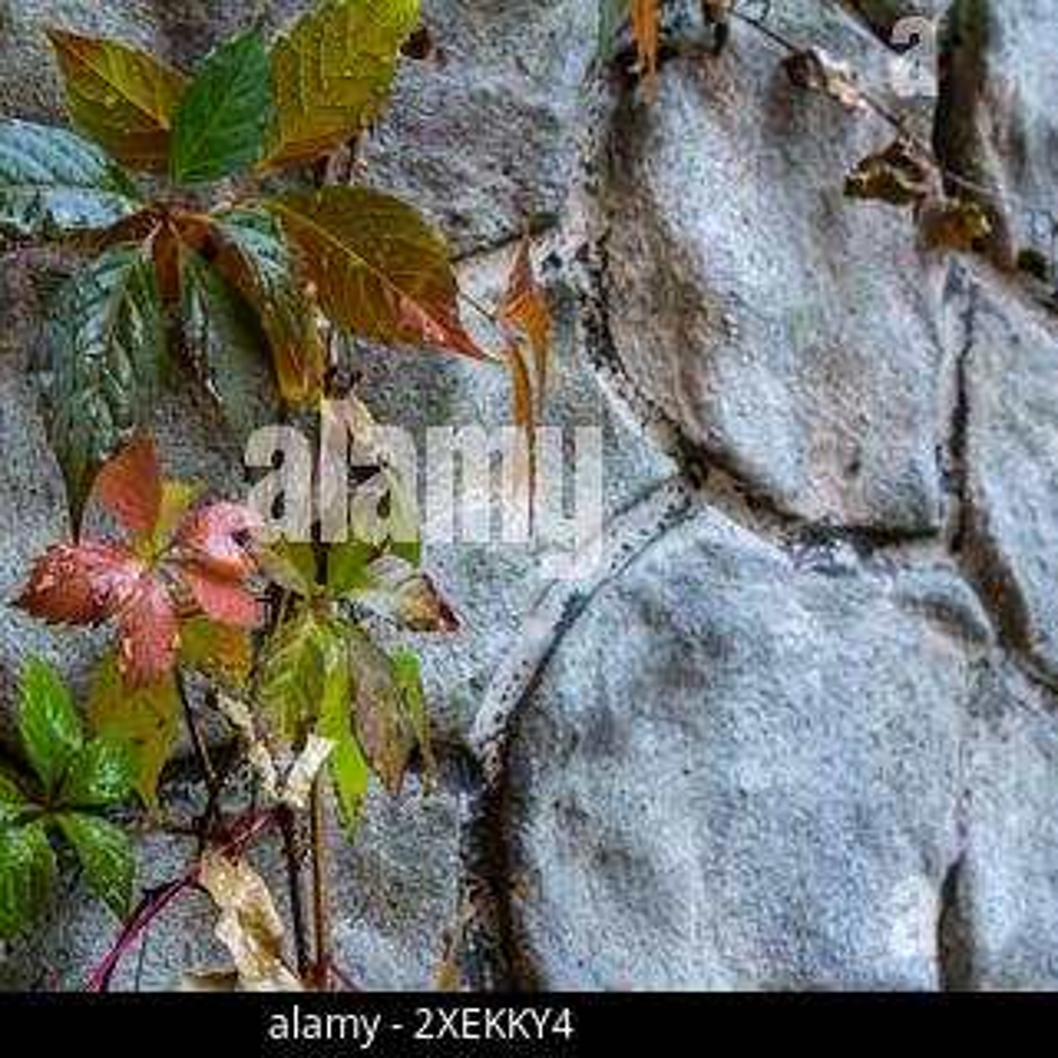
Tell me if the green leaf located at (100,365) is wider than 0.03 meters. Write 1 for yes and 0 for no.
1
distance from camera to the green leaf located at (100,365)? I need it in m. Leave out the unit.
0.734
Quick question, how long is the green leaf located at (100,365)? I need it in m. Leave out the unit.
0.091
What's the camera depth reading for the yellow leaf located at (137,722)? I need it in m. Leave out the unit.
0.797
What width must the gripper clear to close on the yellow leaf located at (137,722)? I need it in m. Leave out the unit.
0.028
